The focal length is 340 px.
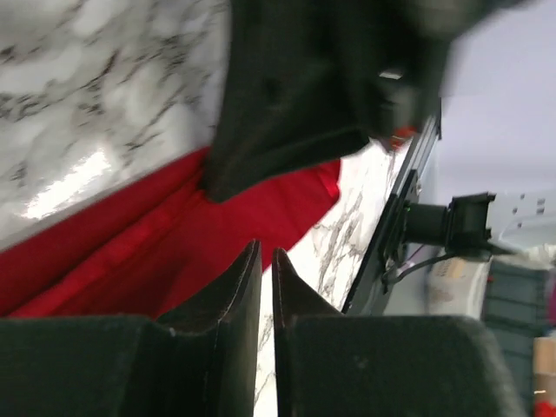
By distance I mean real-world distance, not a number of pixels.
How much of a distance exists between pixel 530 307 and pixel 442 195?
6.430ft

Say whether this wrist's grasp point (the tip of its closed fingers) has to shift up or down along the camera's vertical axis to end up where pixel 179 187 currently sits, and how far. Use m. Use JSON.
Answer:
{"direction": "up", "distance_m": 0.030}

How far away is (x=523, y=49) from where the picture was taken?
55.8 centimetres

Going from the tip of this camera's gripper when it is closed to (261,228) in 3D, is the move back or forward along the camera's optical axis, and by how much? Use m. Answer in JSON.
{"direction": "forward", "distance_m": 0.056}

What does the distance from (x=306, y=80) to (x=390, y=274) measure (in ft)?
1.428

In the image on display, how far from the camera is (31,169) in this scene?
11.0cm

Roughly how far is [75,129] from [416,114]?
12.2 centimetres

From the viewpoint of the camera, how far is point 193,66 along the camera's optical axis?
0.527ft

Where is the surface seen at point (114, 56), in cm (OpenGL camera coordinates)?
(-6.3, 6.0, -12.8)

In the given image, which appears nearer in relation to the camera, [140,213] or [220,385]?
[220,385]

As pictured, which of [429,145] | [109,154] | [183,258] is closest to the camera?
[109,154]

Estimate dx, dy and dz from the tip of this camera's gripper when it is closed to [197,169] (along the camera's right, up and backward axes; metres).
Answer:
(-0.033, 0.039, -0.014)

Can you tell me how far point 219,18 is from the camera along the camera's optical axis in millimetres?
171

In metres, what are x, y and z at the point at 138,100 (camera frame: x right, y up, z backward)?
(-0.058, 0.046, -0.139)

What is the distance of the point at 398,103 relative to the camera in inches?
4.30

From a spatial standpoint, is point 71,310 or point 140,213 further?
point 140,213

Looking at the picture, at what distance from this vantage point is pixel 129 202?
13.7 cm

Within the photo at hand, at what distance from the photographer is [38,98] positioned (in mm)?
109

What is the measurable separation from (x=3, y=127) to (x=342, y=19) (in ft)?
0.339

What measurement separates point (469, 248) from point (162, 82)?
1.429ft

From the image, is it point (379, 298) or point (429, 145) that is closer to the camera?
point (379, 298)

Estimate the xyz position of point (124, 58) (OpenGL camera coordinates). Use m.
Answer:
(-0.061, 0.060, -0.132)

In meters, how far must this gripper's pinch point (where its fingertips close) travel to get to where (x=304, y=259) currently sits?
0.134

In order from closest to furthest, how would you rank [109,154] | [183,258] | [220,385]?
[220,385] → [109,154] → [183,258]

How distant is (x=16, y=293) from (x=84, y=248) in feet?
0.079

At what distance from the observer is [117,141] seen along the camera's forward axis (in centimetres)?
13.3

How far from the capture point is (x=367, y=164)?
1.251ft
